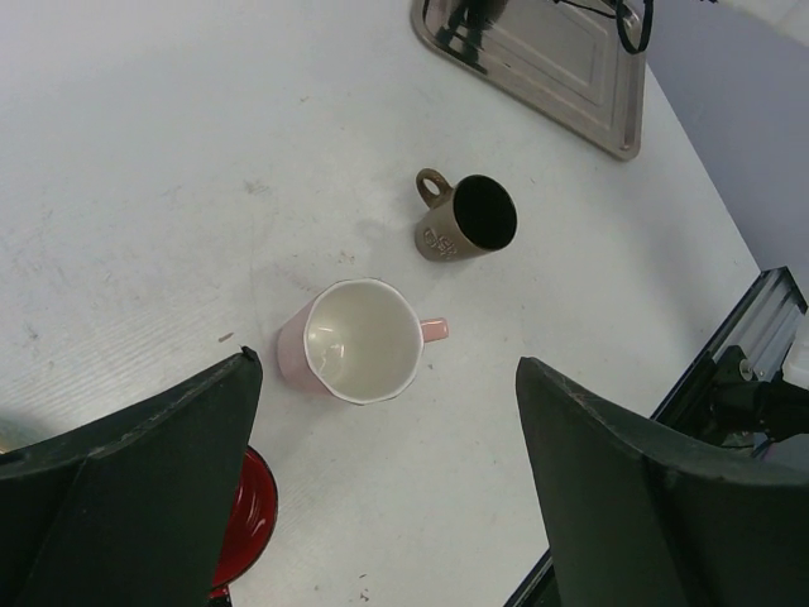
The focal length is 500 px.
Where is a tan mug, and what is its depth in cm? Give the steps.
Location: (470, 220)
Edge pixels: (427, 214), (516, 216)
Size in the image = sqrt((516 - 427)**2 + (216 - 214)**2) = 89 px
Real size ~ 7.8 cm
Distance = focal length * real size / size in the image = 500 * 7.8 / 89 = 43.8 cm
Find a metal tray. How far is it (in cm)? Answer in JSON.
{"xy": [554, 56], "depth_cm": 62.0}
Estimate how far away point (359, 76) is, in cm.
48.5
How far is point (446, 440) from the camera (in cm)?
46.0
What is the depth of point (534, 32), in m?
0.611
